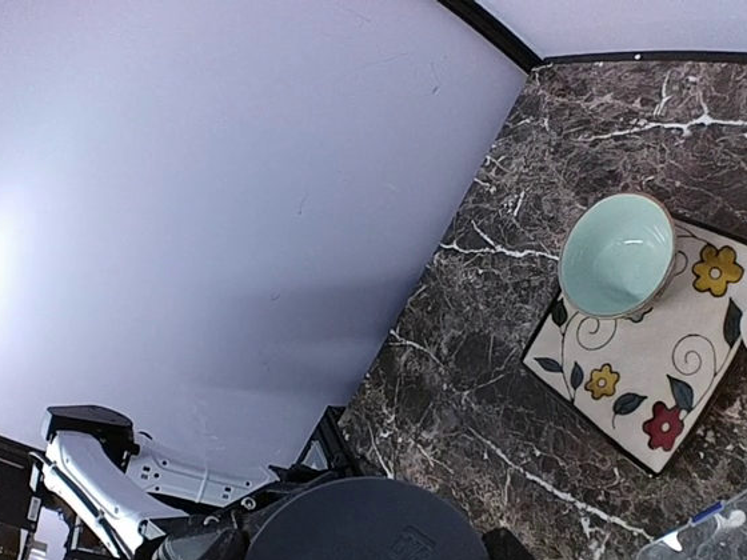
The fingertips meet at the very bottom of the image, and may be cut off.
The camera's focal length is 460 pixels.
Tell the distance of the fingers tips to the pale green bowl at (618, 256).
38 cm

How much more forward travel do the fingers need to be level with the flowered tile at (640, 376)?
23 cm

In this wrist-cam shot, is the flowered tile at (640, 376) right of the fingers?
yep

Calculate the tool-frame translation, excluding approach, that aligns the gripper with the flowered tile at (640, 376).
24 cm to the right, 11 cm down

